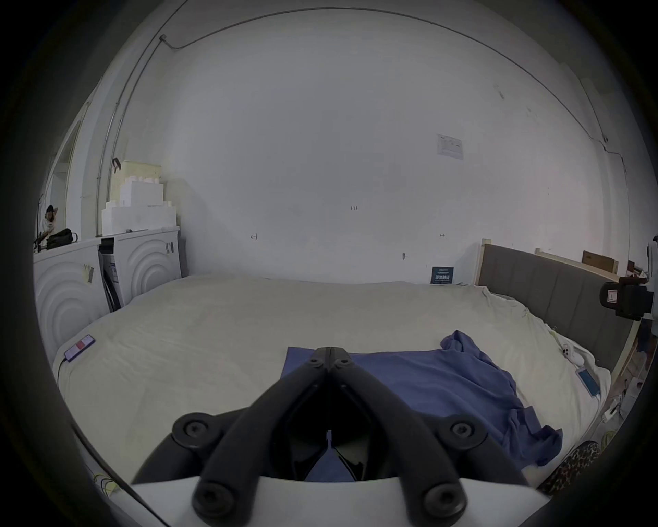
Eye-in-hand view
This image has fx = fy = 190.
Operator: Tell me how far into the scene the spot at pixel x=389, y=279 sits, measured from the camera.
Options: 124 cm | 222 cm | 400 cm
Robot: 124 cm
Operator: Tell me how far into the scene the spot at pixel x=247, y=174 sits, measured from the camera.
Options: 160 cm | 225 cm | 81 cm | 114 cm
Robot: 114 cm
Operator: Tell me how far into the scene the spot at pixel x=355, y=249 sits, measured from the camera.
Options: 238 cm | 121 cm
Robot: 121 cm
